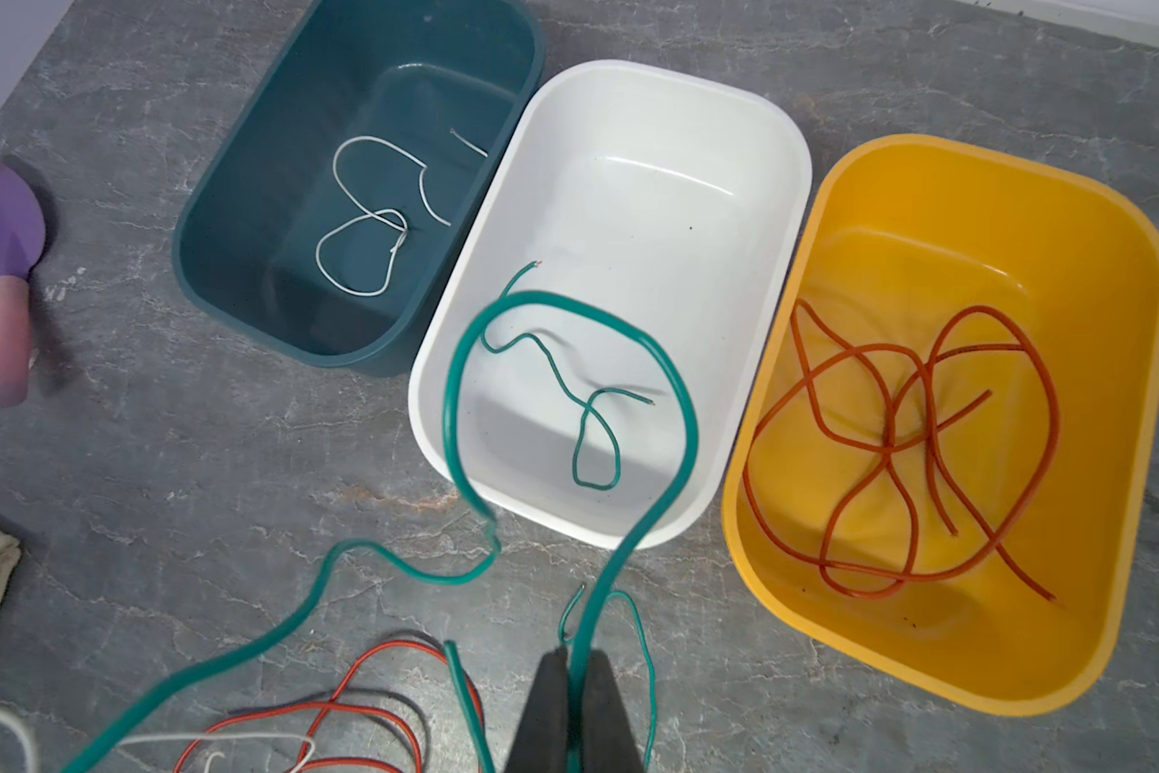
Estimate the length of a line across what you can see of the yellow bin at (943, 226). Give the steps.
Actual span ~ 24.5 cm
Edge pixels: (890, 673), (1026, 161)
Span in the image = sqrt((1026 - 890)**2 + (673 - 161)**2) = 530 px
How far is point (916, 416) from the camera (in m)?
0.28
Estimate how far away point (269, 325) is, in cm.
32.5
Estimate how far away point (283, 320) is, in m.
0.33
